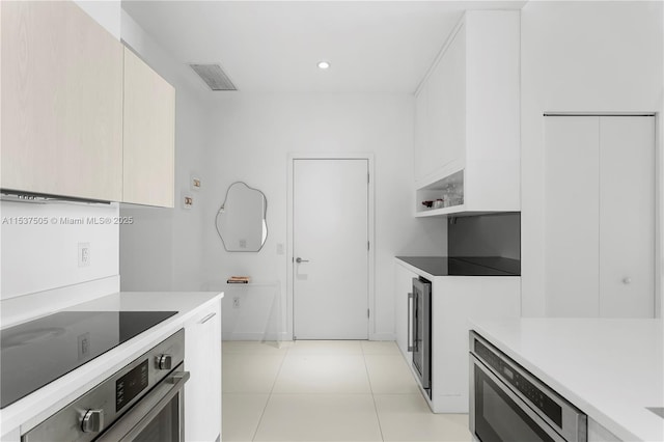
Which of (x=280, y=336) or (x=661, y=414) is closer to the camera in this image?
(x=661, y=414)

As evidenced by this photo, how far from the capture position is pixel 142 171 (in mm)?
1835

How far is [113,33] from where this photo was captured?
6.77ft

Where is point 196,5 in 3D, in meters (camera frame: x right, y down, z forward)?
(-0.85, -1.36, 2.56)

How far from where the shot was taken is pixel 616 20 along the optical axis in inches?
102

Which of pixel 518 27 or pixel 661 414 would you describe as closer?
pixel 661 414

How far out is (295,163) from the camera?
4.29m

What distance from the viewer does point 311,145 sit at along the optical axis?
427cm

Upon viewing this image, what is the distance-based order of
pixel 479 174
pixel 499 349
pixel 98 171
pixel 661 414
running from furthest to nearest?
pixel 479 174 → pixel 98 171 → pixel 499 349 → pixel 661 414

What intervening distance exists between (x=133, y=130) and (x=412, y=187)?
9.96 ft

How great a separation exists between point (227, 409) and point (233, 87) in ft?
9.69

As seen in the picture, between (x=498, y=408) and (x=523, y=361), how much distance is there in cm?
25

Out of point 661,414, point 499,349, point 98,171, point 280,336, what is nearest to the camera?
point 661,414

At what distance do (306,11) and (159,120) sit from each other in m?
1.28

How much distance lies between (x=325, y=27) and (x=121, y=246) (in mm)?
2432

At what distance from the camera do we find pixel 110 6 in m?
2.02

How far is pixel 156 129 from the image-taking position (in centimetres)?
194

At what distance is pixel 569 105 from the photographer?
2613 millimetres

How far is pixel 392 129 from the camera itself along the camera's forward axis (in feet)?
14.0

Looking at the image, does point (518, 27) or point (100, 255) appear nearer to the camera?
point (100, 255)

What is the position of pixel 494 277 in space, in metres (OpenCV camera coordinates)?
(1.04, 0.36, 2.61)

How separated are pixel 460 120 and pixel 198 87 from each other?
2614 mm

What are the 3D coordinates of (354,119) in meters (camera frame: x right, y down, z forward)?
(0.23, -1.06, 4.27)
